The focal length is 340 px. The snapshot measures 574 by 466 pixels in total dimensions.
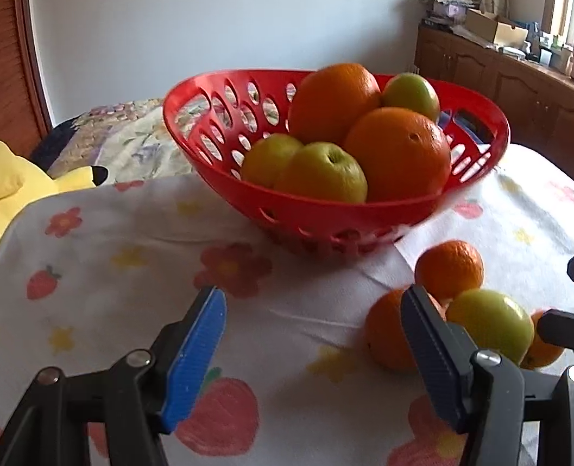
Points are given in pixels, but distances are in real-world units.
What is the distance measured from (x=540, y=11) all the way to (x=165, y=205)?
6.804 feet

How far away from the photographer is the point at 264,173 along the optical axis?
9.18 inches

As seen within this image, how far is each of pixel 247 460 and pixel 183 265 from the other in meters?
0.141

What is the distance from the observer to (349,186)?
0.184 m

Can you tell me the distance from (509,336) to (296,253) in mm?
150

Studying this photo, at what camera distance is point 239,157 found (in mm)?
277

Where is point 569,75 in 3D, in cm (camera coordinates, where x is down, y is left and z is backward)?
(-72.0, -132.2, -100.7)

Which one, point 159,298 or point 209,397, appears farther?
point 159,298

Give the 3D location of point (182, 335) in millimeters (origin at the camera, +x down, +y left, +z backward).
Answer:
(29, 30, -89)

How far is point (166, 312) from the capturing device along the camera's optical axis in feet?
0.657

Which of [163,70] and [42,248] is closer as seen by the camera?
[42,248]

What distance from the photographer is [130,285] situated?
215 mm

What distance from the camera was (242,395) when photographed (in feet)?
0.529

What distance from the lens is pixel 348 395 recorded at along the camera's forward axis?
0.524 ft

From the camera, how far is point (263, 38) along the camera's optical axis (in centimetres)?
172.7

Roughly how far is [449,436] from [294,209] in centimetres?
14.3

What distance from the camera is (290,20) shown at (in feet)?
5.498

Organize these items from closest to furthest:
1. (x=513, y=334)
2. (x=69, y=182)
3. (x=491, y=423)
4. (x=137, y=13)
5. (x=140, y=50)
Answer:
1. (x=491, y=423)
2. (x=513, y=334)
3. (x=69, y=182)
4. (x=137, y=13)
5. (x=140, y=50)

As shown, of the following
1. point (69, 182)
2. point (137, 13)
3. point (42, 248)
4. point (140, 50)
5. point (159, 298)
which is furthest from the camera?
point (140, 50)

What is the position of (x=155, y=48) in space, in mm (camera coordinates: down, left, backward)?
(-1060, 798, -1633)

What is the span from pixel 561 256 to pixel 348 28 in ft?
6.563

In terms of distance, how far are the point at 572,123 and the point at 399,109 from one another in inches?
51.53

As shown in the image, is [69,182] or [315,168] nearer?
[315,168]
